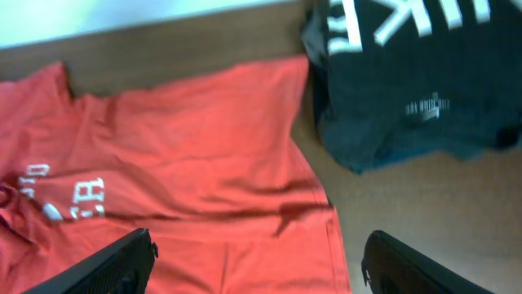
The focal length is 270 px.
Input: If this picture were projected onto a screen, which side would the dark garment at <421, 97> be on for the audience in front: right or left?
a: left b: right
Output: b
Input: Should a centred tool travel away from or towards the right side of the frame to grab the red cloth at <173, 159>?
a: away from b: towards
Output: a
Input: Would taping a card over the left half of the image leave the dark garment at <421, 97> mostly uncovered?
a: no b: yes
Output: b
